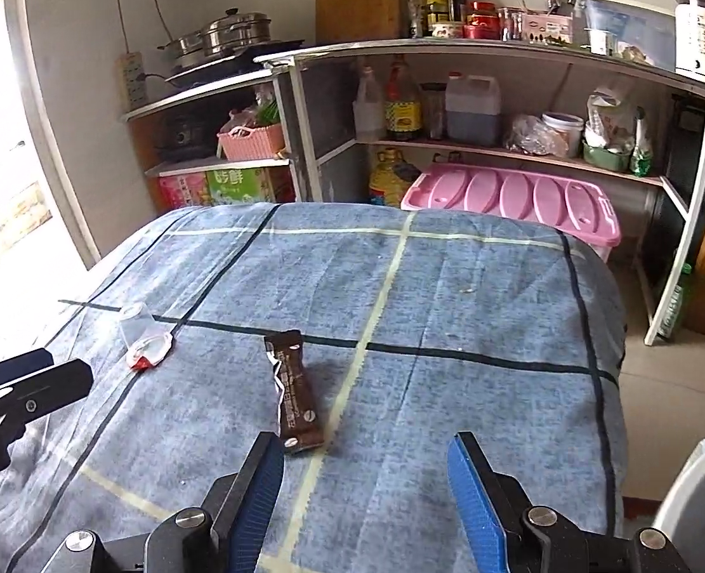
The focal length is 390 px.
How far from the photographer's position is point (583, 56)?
0.64m

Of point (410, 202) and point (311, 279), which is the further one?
point (410, 202)

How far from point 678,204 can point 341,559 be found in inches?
41.49

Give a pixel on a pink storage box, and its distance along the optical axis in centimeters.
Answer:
[511, 202], 88.8 centimeters

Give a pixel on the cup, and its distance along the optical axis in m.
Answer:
(144, 342), 0.303 m

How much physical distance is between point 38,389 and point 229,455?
0.390 feet

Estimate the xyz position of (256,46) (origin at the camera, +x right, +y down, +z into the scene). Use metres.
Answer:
(-0.274, -0.705, 0.951)

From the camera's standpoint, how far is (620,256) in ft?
3.71

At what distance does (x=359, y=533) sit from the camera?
15.7cm

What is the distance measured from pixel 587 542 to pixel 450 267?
285 mm

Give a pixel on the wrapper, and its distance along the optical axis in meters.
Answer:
(294, 392), 0.229 meters

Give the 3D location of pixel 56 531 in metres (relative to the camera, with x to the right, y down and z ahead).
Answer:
(-0.195, 0.146, 0.159)

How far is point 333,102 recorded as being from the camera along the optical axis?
111.1cm

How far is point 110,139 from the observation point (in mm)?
1145

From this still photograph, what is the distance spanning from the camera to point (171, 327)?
316 millimetres

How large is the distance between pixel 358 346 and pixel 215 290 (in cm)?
16.3

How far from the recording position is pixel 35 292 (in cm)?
186.6

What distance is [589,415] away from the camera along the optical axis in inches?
7.46

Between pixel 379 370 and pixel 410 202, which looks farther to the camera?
pixel 410 202

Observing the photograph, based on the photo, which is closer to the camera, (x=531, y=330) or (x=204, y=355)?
(x=531, y=330)
